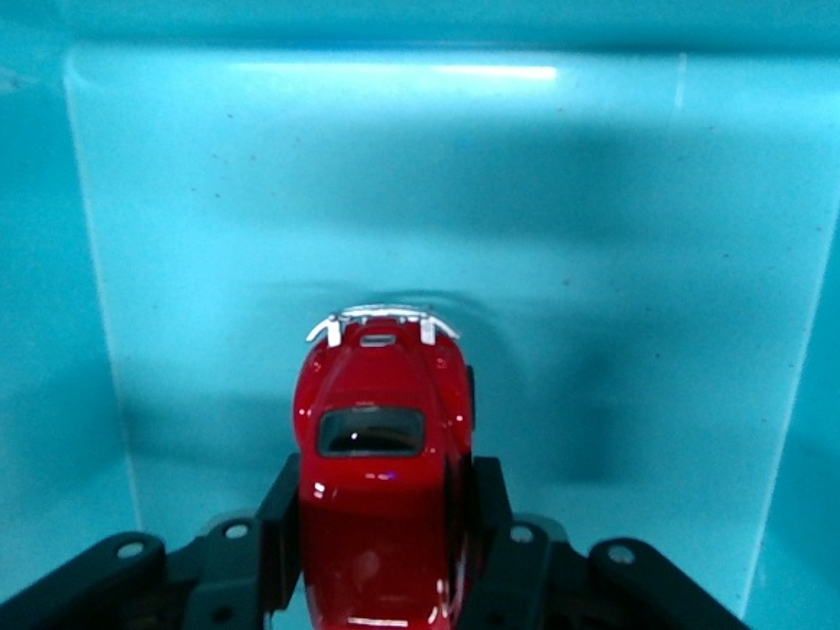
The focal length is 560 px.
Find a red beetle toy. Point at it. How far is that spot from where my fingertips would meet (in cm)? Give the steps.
Where the fingertips would meet: at (397, 489), depth ≈ 16.4 cm
Red beetle toy: at (383, 412), depth ≈ 12.6 cm
Ahead = object depth - fingertip depth = 12.6 - 16.4 = -3.8 cm
Right of the fingertips ≈ -0.1 cm
Down from the fingertips ≈ -3.1 cm
Straight-line distance = √(ahead² + right² + down²) = √((-3.8)² + (-0.1)² + (-3.1)²) = 4.9 cm
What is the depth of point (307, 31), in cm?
14.9
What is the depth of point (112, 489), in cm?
18.6
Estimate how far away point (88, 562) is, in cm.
10.5
